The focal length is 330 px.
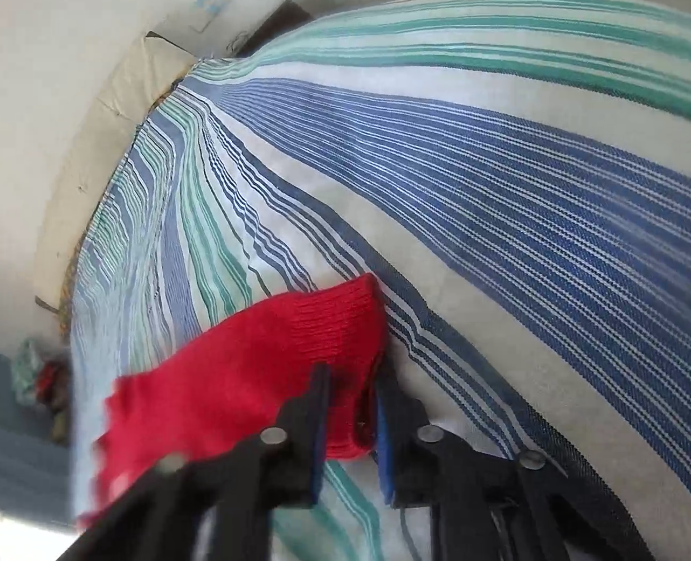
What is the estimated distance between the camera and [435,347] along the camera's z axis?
0.103 m

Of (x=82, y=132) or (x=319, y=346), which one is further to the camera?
(x=82, y=132)

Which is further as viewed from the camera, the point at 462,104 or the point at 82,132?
the point at 82,132

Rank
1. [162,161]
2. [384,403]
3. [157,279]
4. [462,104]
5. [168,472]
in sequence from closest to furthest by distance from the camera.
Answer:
[168,472] → [384,403] → [462,104] → [157,279] → [162,161]

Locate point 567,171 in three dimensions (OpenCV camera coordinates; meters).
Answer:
(0.068, -0.034, 0.081)

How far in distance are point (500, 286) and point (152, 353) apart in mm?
381

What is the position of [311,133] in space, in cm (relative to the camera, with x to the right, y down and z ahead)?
(-2.2, -9.7, 20.3)

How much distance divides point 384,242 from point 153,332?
13.48 inches

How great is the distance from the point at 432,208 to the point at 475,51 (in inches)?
3.25

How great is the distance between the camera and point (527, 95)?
0.312ft

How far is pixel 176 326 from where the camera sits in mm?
296

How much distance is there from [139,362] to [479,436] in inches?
16.69

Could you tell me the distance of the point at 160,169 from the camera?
103.0cm

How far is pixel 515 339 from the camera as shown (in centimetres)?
8.5

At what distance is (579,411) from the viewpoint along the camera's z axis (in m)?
0.064

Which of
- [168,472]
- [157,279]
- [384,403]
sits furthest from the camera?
[157,279]

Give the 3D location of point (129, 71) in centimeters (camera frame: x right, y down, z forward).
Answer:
(-104.2, -101.0, 110.5)

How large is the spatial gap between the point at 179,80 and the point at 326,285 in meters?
1.634

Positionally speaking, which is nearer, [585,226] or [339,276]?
[585,226]

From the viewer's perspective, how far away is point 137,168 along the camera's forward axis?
1.176 metres

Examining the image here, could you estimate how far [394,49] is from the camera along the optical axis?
0.161 metres

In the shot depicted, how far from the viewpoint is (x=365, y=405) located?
0.106 metres

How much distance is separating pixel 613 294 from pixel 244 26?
1991 mm
